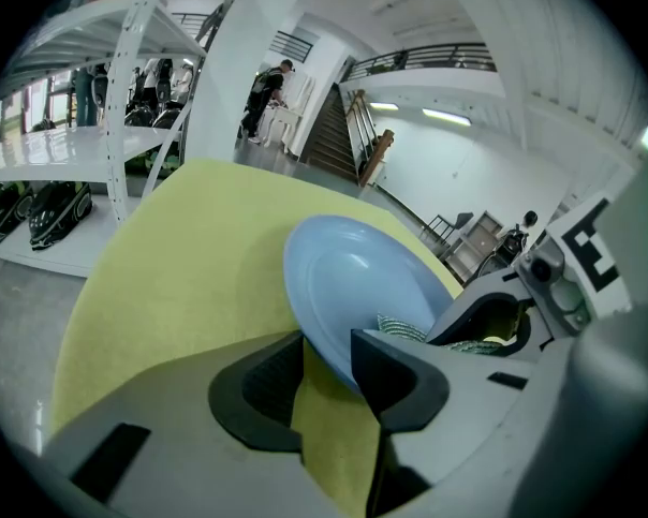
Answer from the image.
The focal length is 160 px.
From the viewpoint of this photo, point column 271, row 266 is 15.9 centimetres away.
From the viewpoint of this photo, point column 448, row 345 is 10.2 centimetres away.
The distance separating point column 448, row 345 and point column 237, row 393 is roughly 14.3 centimetres.
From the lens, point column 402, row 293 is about 18.6 centimetres away.
